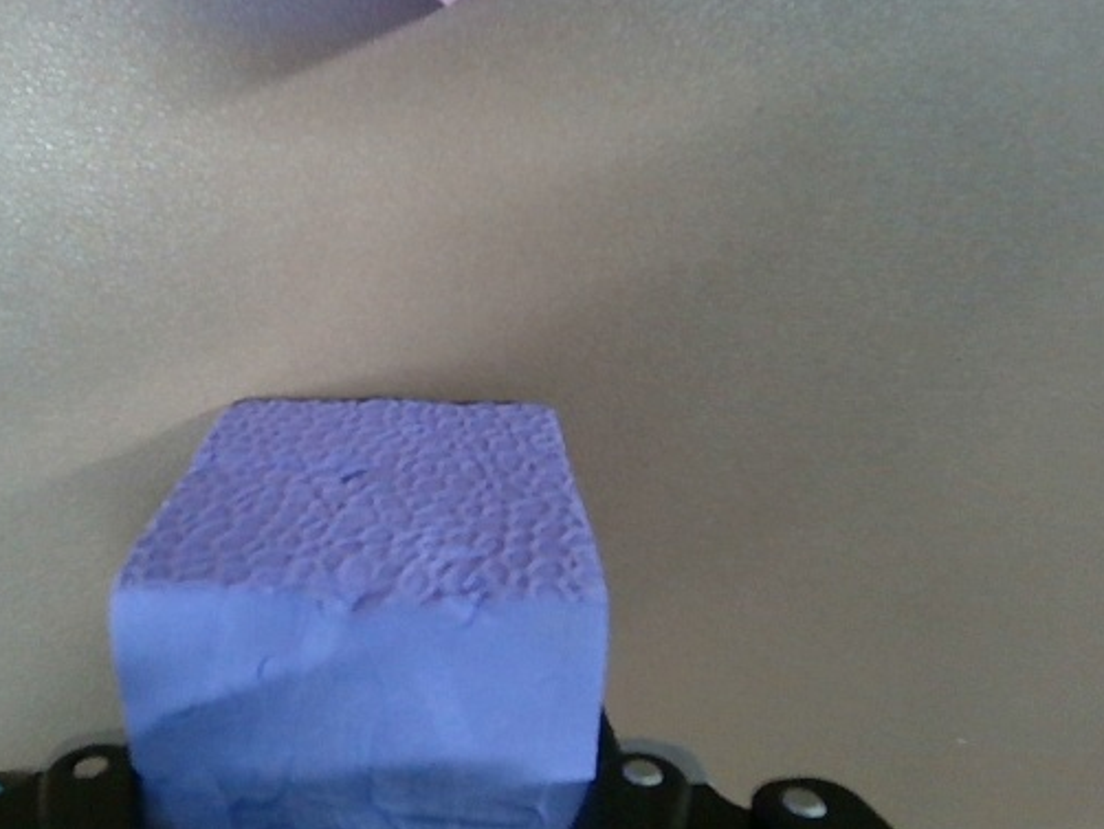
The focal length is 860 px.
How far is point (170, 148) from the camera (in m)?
0.136
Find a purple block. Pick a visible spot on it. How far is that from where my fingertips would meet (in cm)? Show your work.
Where the fingertips would meet: at (388, 714), depth ≈ 16.4 cm
Purple block: at (359, 603), depth ≈ 9.9 cm
Forward = object depth − fingertip depth = 9.9 − 16.4 = -6.5 cm
Right of the fingertips ≈ 0.1 cm
Down from the fingertips ≈ -3.8 cm
Total distance = √(forward² + right² + down²) = √((-6.5)² + 0.1² + (-3.8)²) = 7.5 cm
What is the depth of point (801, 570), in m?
0.174
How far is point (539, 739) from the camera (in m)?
0.105
